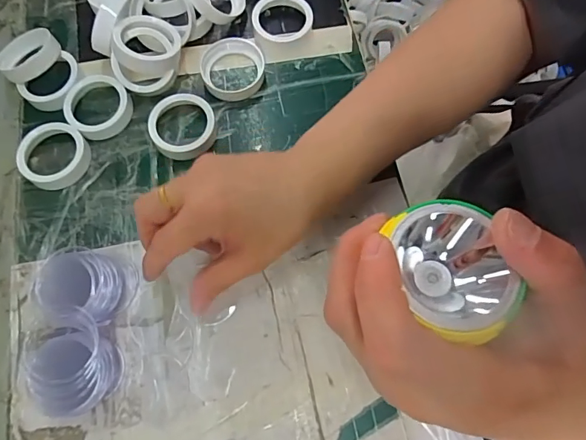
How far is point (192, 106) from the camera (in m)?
0.346
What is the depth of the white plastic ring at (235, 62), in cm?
37.5
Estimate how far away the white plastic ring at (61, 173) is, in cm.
35.1
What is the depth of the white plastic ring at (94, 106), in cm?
35.9
